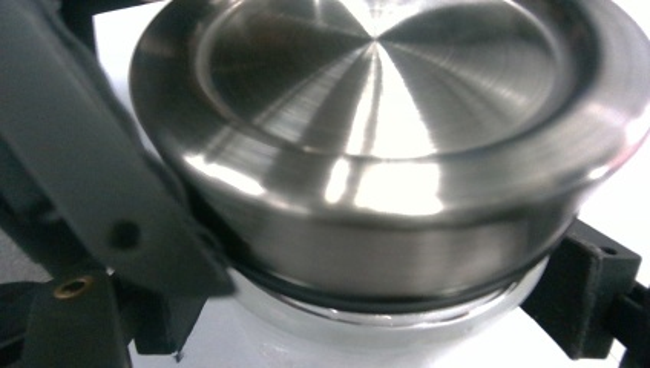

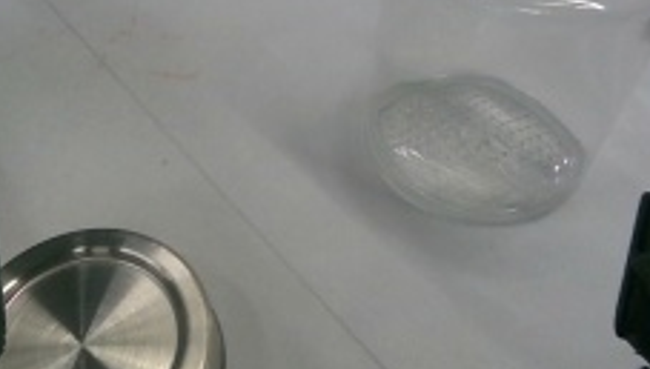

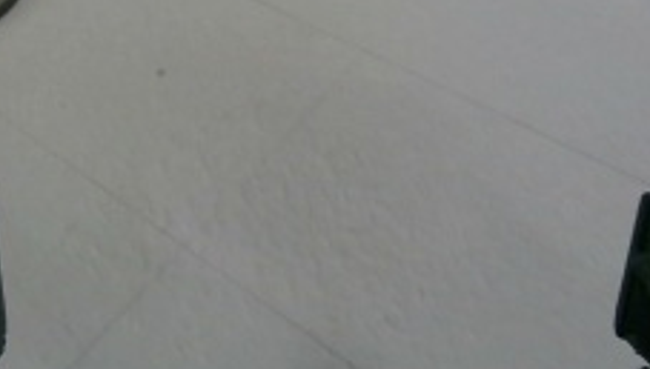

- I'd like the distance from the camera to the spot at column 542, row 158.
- Depth: 192 mm.
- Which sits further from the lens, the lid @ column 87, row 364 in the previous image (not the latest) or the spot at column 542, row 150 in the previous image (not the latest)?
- The spot at column 542, row 150 in the previous image (not the latest), by depth.
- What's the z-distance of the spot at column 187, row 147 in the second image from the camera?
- Looks like 225 mm.
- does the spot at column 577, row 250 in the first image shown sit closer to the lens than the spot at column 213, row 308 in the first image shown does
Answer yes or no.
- yes
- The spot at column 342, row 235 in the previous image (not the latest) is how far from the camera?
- Somewhere near 203 mm.
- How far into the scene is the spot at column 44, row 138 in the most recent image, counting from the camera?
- 188 mm.
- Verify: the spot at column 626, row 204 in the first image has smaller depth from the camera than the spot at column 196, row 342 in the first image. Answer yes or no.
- no
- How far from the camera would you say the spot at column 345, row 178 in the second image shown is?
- It's 218 mm away.
